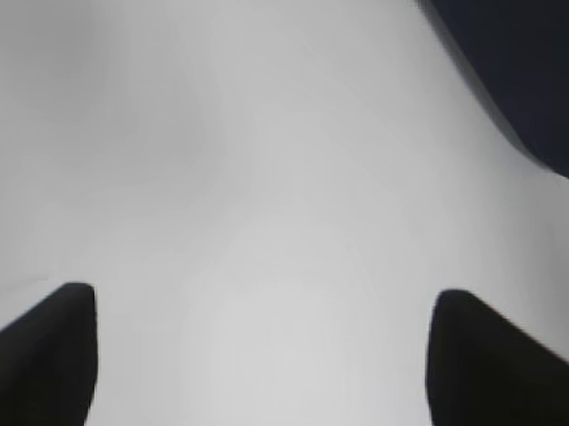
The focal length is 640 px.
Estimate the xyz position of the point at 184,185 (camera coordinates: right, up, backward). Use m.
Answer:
(-0.058, 0.016, -0.369)

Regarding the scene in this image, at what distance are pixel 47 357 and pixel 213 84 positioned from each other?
11.48 inches

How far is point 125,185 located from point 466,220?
7.71 inches

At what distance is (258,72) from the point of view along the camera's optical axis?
372 mm

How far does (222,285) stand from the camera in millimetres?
371

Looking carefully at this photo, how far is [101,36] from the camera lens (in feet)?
1.197

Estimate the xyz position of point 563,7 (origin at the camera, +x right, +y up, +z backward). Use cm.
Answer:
(11.8, 8.8, -27.9)

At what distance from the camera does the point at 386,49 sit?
376 millimetres

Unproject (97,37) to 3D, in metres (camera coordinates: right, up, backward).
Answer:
(-0.107, 0.101, -0.365)

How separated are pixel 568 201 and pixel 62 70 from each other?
29.8 cm

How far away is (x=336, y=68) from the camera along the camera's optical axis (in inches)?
14.75

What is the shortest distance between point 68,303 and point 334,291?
283mm

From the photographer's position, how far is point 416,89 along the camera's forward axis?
37.6 centimetres

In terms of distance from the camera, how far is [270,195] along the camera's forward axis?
0.374m

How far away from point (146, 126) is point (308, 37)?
10.7 centimetres

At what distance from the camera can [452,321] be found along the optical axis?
110 millimetres

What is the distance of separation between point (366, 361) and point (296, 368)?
40 millimetres

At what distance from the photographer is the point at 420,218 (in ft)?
1.239
